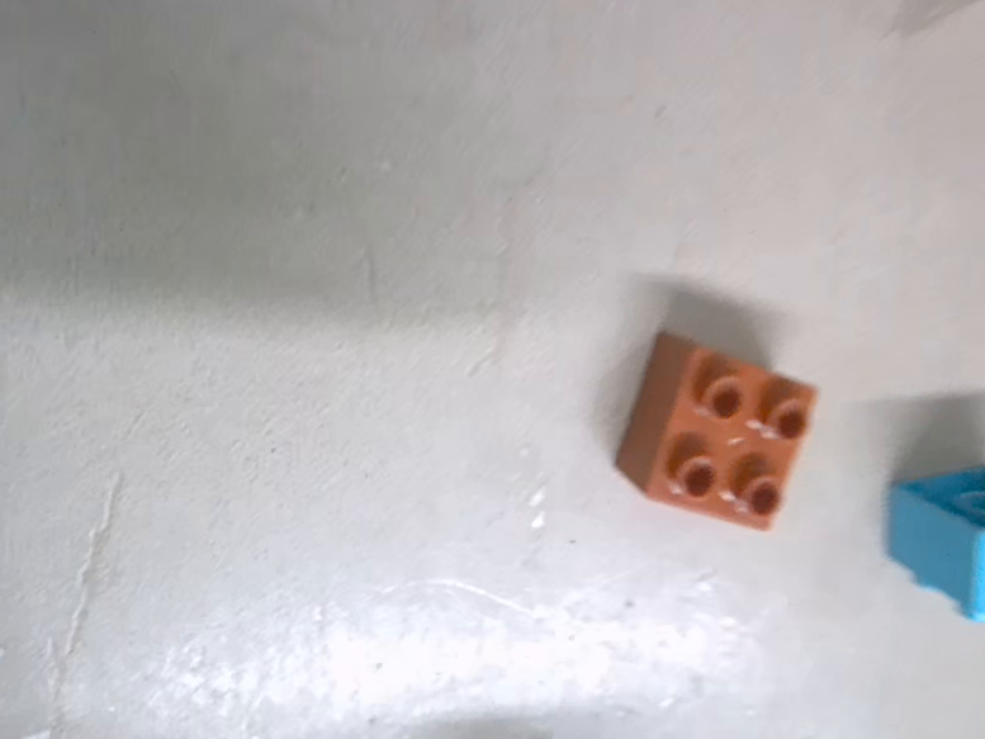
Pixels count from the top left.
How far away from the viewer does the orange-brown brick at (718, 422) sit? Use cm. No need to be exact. Estimated at 17cm.
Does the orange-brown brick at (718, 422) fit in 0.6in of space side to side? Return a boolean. false
